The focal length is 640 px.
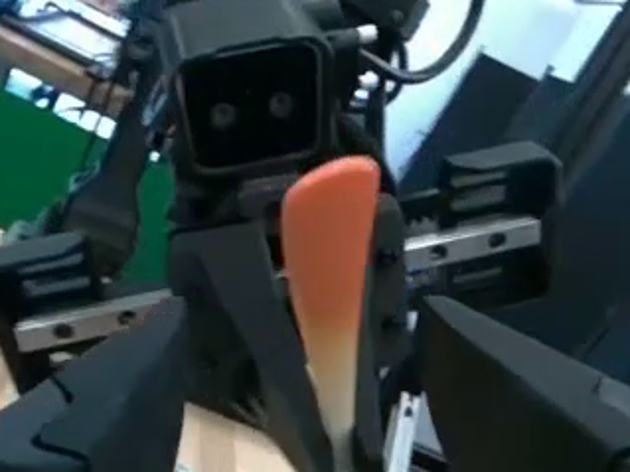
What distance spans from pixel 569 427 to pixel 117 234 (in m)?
0.544

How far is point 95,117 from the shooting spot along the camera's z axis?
1770 millimetres

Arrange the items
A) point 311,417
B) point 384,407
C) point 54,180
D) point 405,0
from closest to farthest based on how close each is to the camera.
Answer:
point 311,417, point 405,0, point 384,407, point 54,180

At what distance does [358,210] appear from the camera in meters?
0.106

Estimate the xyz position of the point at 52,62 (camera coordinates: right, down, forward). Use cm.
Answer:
(-74.2, -49.1, 172.0)

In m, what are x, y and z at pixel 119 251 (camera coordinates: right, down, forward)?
(-0.181, 0.015, 0.574)

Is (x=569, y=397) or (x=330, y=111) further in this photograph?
(x=330, y=111)

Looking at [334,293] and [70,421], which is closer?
[70,421]

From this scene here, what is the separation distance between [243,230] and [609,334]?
285.9 cm

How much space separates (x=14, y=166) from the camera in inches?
66.98

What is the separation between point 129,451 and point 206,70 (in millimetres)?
132

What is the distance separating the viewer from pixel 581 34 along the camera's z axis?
4261 millimetres

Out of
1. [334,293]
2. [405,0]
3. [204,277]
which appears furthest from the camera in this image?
[405,0]

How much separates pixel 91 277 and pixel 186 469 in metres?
0.408

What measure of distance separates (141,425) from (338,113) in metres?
0.154

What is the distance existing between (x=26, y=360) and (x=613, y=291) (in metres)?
2.975

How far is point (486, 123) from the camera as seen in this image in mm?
4164

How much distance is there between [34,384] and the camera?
0.198m

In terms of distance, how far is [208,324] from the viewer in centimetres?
18.5

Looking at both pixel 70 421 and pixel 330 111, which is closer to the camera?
pixel 70 421

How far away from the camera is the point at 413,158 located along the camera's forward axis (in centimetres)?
434.5

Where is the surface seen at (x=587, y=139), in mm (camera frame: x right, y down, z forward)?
(245, -89, 607)

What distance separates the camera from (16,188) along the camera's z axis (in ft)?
5.626
